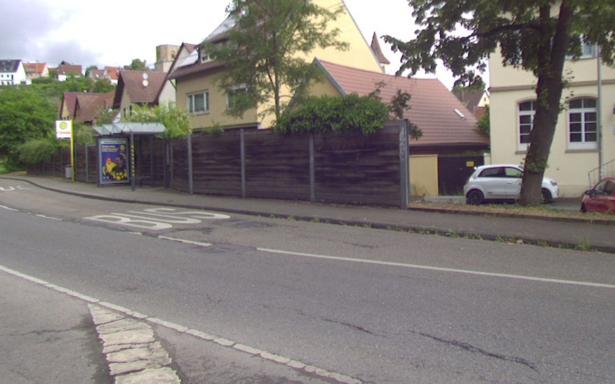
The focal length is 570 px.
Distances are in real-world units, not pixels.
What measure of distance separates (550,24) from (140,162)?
18.3 m

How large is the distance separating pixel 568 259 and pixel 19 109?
160 ft

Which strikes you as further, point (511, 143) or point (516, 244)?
point (511, 143)

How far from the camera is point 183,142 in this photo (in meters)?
20.4

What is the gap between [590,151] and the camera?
23375 millimetres

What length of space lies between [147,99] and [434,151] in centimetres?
3523

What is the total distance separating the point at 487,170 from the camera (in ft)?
74.5

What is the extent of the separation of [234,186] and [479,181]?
33.9 feet

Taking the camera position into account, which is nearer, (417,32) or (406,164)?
(406,164)

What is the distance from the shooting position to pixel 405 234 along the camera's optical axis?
10.6 meters

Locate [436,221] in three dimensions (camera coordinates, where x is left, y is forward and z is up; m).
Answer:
(-2.54, 11.23, -0.56)

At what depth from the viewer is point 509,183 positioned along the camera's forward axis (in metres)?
22.3

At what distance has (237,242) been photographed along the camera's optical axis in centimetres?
1045

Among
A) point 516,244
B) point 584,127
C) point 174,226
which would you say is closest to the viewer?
point 516,244

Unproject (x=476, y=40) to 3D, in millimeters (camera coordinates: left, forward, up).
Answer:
(-5146, 17089, 4495)

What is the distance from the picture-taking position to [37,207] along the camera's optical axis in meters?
19.4

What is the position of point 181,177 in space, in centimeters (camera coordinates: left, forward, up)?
(468, 2106, 55)

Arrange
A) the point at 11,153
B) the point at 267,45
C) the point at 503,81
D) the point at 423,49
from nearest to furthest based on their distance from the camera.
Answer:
the point at 423,49, the point at 267,45, the point at 503,81, the point at 11,153

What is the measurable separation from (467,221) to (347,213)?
304cm

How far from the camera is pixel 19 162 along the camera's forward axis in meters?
49.3

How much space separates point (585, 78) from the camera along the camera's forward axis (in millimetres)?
23188

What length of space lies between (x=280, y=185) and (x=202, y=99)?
74.9ft
